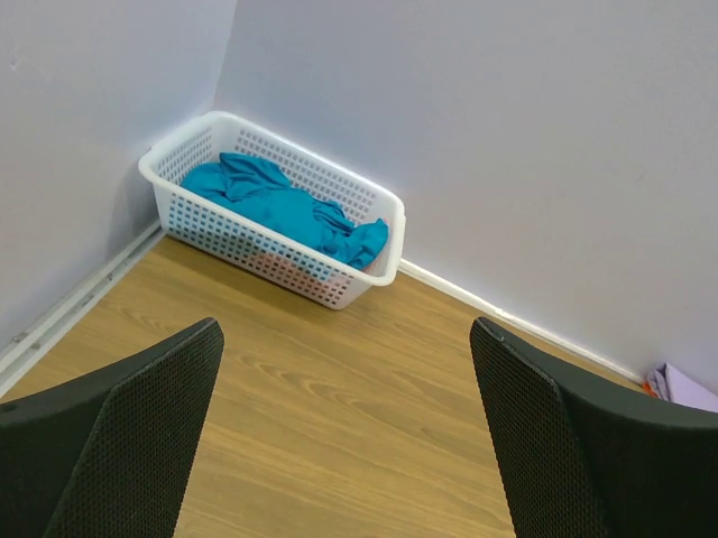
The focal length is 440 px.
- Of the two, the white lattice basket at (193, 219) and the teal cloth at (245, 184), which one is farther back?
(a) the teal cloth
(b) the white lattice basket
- (a)
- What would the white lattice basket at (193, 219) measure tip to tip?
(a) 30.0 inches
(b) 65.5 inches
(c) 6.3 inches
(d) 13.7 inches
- (d)
